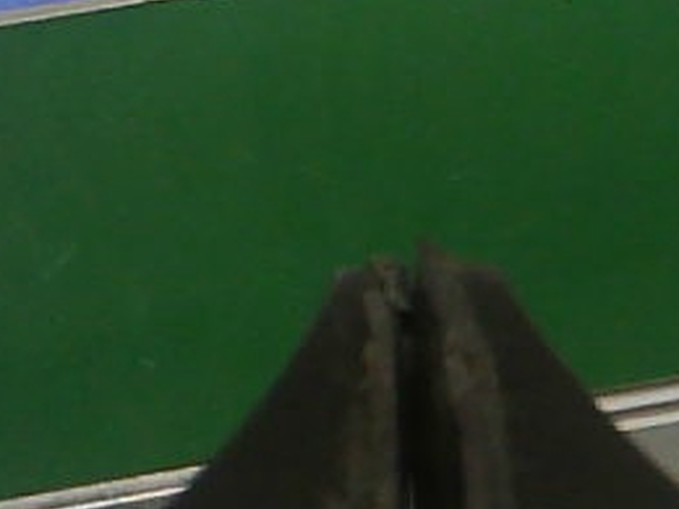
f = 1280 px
Depth reading at the spot at (199, 82) (inches)?
14.3 in
Give an estimate of the distance between the spot at (215, 413) and the spot at (299, 97). I need it in inches.
3.7 in
Depth estimate for the spot at (157, 19), please. I need it in inches.
14.8 in
distance the spot at (97, 144) and the spot at (199, 82)
I need it in inches.
1.3 in
Where along the depth axis is the spot at (534, 207), counting from the camera (inches)?
13.0 in
